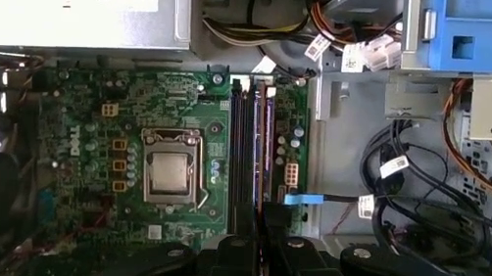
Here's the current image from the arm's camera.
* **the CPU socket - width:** 50 mm
